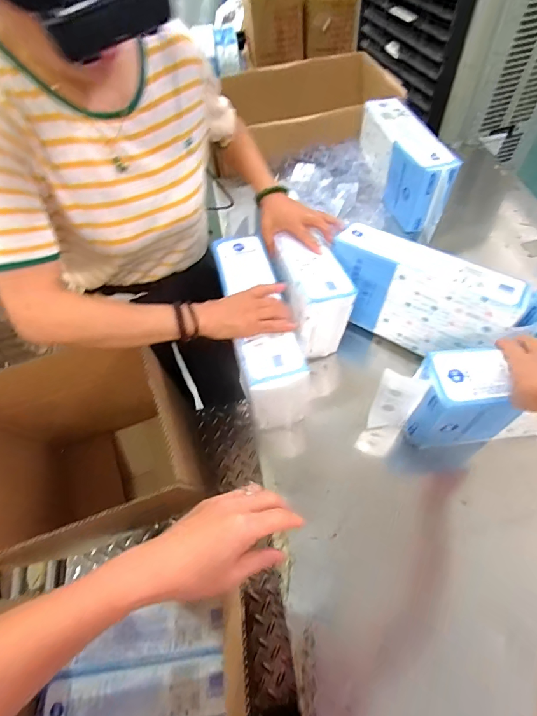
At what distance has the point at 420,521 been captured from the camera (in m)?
0.75

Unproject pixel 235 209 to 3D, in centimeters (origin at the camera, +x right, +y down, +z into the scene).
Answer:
(-8.6, -38.2, 96.1)

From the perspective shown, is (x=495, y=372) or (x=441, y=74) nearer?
(x=495, y=372)

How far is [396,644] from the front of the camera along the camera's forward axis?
660 millimetres

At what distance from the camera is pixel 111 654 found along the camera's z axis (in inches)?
25.37

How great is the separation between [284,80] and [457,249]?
2.780 ft

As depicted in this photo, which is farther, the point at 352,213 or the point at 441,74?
the point at 441,74

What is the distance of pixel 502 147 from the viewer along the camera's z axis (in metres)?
1.21

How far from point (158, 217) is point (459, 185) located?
112.5 cm

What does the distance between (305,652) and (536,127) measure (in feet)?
5.03

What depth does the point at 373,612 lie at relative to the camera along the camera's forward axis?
0.70m

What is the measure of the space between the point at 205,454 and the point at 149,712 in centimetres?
49.9

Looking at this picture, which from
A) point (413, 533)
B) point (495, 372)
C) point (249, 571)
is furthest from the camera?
point (413, 533)

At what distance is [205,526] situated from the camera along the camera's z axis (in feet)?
1.07

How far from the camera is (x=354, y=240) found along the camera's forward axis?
0.65 meters

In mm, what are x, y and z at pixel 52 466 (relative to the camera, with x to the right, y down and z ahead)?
(-511, 257, 885)

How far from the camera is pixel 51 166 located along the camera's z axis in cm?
46.3

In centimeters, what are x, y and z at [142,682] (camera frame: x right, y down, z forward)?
(-21.0, 54.1, 62.3)

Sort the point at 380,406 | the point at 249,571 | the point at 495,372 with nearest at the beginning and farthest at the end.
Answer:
the point at 249,571
the point at 495,372
the point at 380,406

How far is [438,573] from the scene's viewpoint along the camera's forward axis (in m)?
0.69

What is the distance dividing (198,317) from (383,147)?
2.155 ft

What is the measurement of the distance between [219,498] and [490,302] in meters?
0.48
